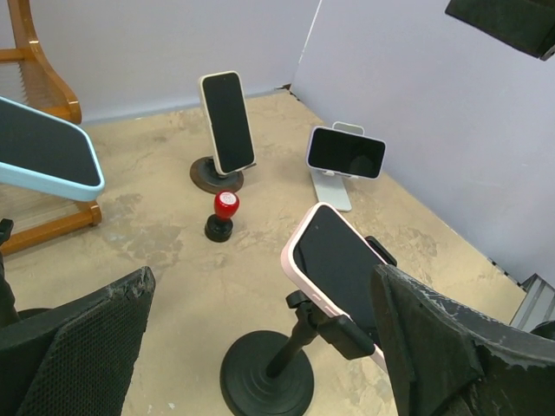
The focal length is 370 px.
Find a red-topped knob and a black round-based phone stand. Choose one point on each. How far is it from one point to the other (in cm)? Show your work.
Red-topped knob: pixel (225, 201), depth ≈ 51.2 cm
Black round-based phone stand: pixel (258, 394), depth ≈ 41.2 cm
Difference across the image ≈ 22.4 cm
Depth difference = 51.2 - 41.2 = 10.0 cm
Distance = √(difference across the image² + depth difference²) = √(22.4² + 10.0²) = 24.5 cm
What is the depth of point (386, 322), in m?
0.131
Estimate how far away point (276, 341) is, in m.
0.465
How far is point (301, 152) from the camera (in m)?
0.788
